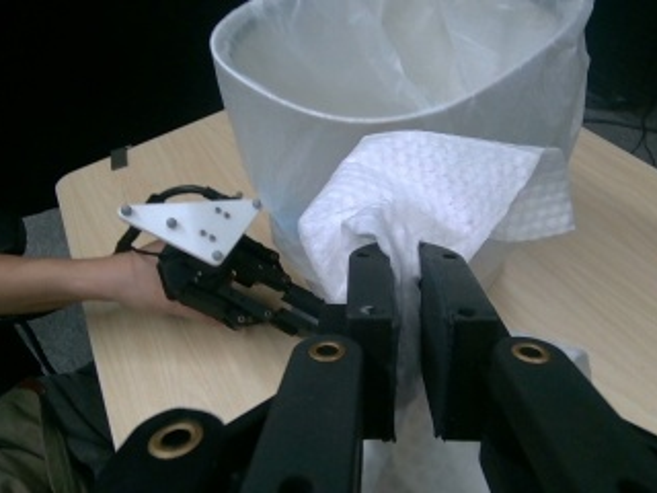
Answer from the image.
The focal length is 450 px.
What's the camera's distance to the surface at 458,62 (centimetres)?

The depth is 34.6 cm.

Estimate the depth separation of the surface at 469,101 relative to the surface at 442,358. [centimetres]

11.9 cm, approximately.

Camera distance of the towel at 436,190 (centimetres)?

I'd estimate 13.4 cm.

Is it the surface at 280,103 or the surface at 635,79 that's farther from the camera?

I'd go with the surface at 635,79.

If I'm looking through this camera, how far away is the surface at 380,364 (centimetres)?

Around 7.7 cm.

From the camera, how far is the surface at 54,325 (centimetres)?

It's roughly 130.5 cm from the lens.

